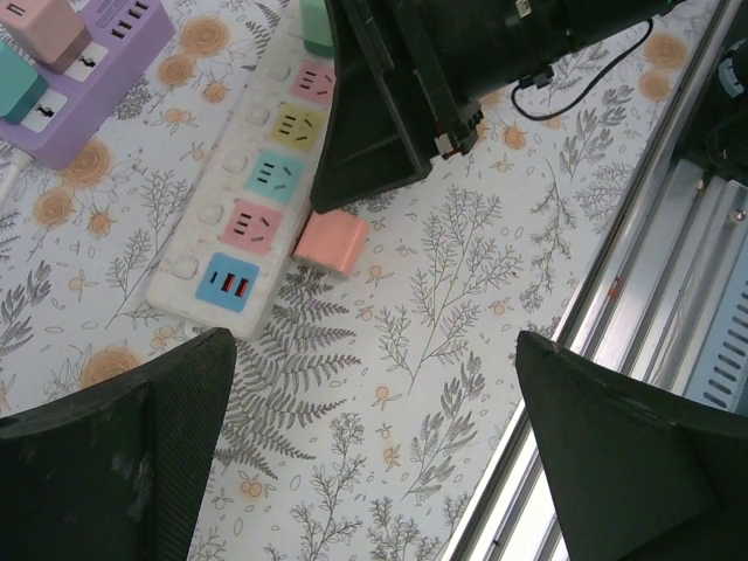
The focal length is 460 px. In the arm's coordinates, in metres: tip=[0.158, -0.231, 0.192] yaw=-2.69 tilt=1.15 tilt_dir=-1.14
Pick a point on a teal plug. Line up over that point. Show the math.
Teal plug: pixel (21, 90)
Going straight down, the gripper lands at: (364, 379)
Offset right in the image ≈ -0.242 m
Offset up in the image ≈ 0.190 m
Image right, in the arm's axes = (cos(yaw), sin(yaw)) = (cos(-2.69), sin(-2.69)) = (-0.900, -0.436)
Image up, in the arm's axes = (-sin(yaw), cos(yaw)) = (0.436, -0.900)
Move = offset right * image right + offset up * image up = -0.242 * (-0.900, -0.436) + 0.190 * (0.436, -0.900) = (0.301, -0.065) m
Goal = tip + move = (0.158, -0.231) + (0.301, -0.065) = (0.459, -0.296) m
Distance to move = sqrt(0.301^2 + (-0.065)^2) = 0.308 m
Lined up before moving (within 0.02 m)? 0.308 >= 0.02, so no
